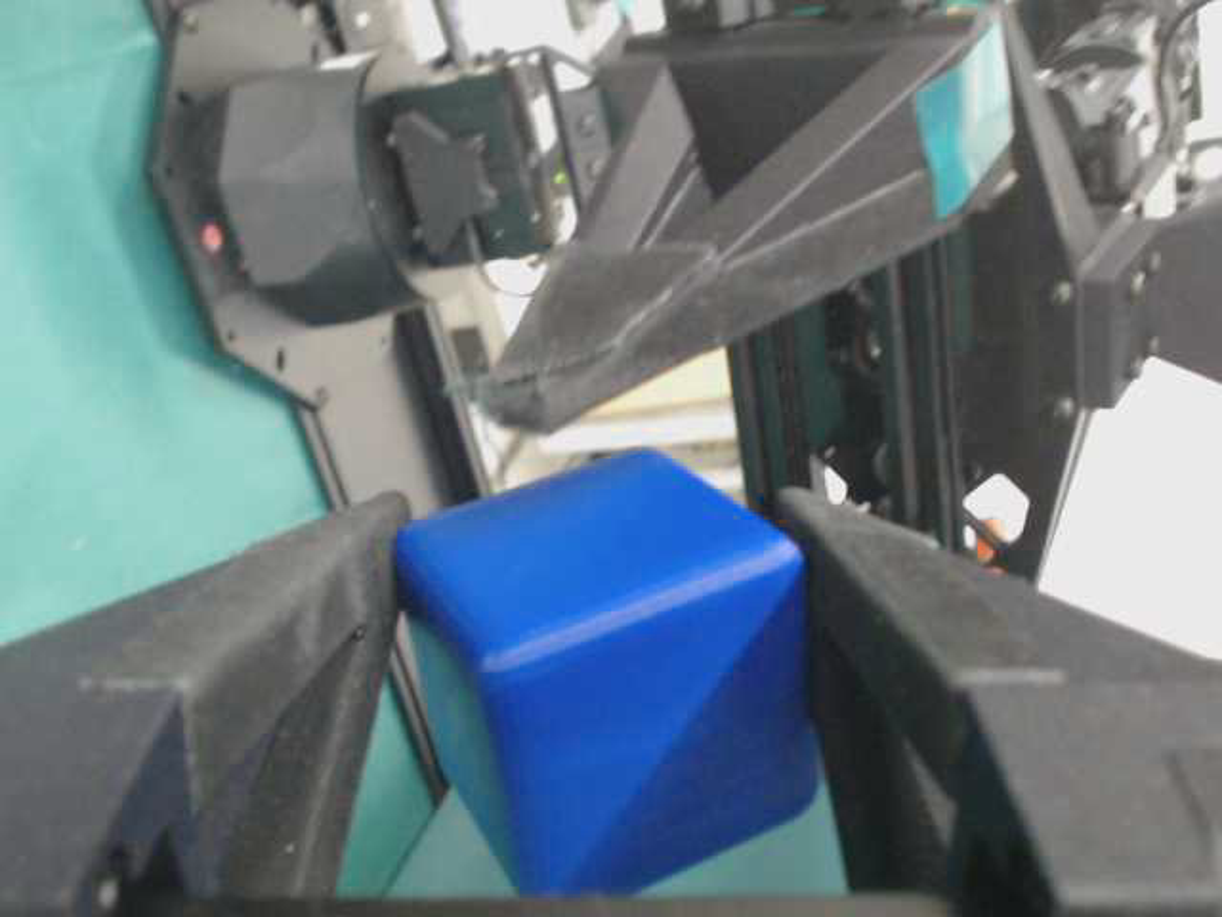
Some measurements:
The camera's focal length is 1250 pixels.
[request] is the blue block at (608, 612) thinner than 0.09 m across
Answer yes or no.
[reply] yes
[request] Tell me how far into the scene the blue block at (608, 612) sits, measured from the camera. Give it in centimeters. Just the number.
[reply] 11.8
